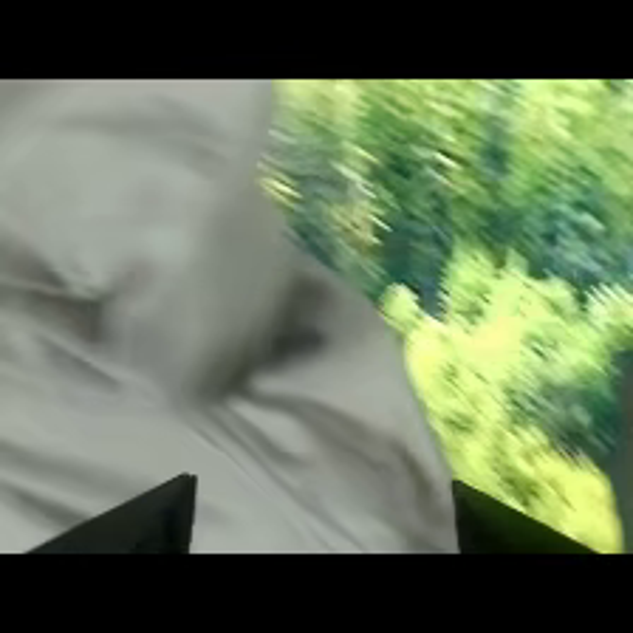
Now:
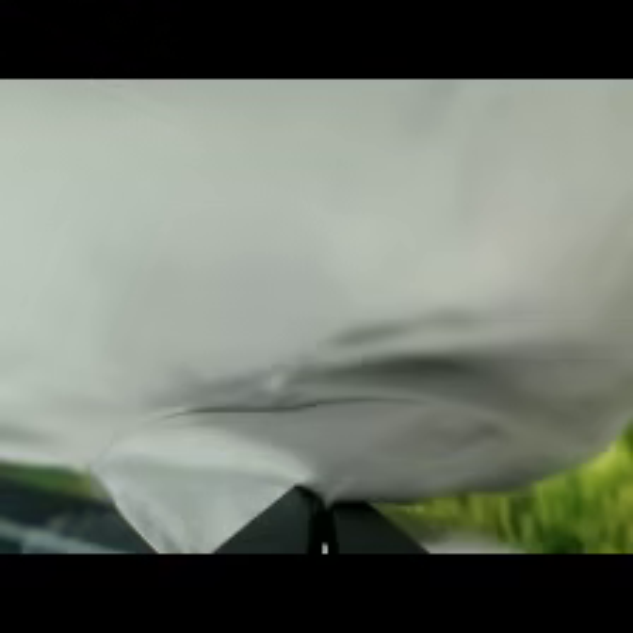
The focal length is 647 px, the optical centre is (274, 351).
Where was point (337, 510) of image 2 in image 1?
on the gripper
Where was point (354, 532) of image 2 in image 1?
on the gripper
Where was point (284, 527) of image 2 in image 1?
on the gripper
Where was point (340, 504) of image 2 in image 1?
on the gripper
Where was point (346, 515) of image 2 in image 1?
on the gripper
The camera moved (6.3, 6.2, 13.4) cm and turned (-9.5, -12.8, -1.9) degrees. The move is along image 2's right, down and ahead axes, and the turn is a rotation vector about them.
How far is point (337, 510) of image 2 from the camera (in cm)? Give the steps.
Match in image 1: it moves with the camera, so can't triangulate
Estimated depth: about 13.8 cm
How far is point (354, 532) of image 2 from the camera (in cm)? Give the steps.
Match in image 1: it moves with the camera, so can't triangulate
Estimated depth: about 12.4 cm
